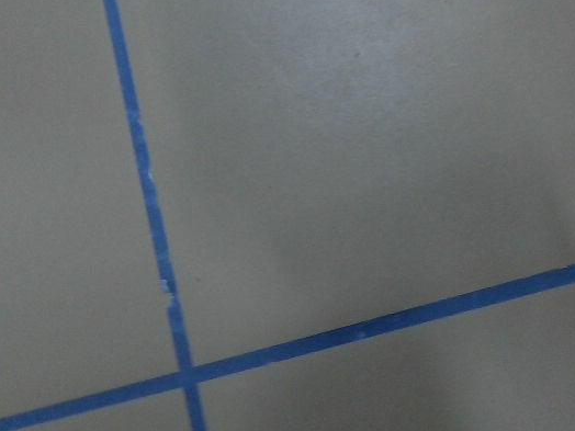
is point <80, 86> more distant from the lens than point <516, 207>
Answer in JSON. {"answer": true}
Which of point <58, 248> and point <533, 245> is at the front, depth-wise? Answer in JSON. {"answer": "point <533, 245>"}
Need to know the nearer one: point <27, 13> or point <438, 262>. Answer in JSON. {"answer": "point <438, 262>"}
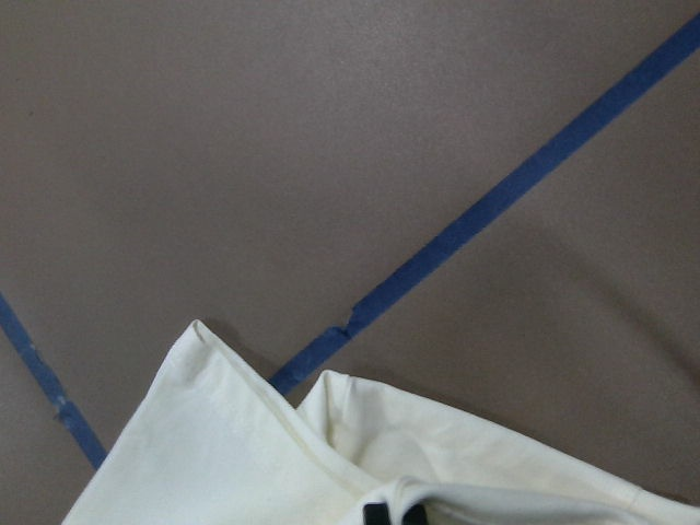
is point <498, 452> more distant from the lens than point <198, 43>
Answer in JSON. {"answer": false}
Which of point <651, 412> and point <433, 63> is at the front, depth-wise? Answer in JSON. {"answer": "point <651, 412>"}
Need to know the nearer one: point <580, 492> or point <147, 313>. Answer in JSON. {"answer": "point <580, 492>"}
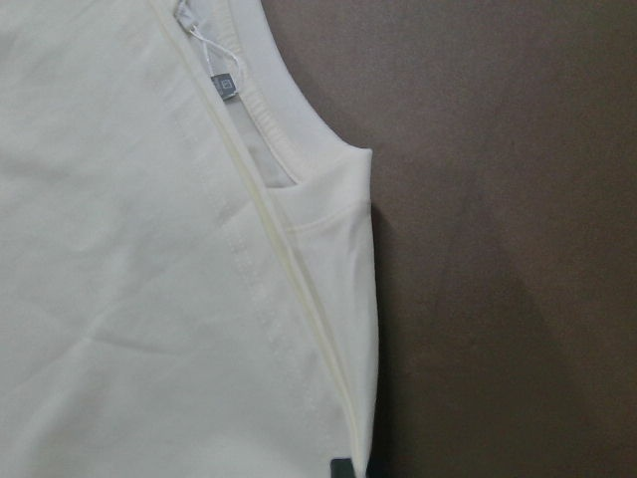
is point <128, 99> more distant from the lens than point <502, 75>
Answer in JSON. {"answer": true}
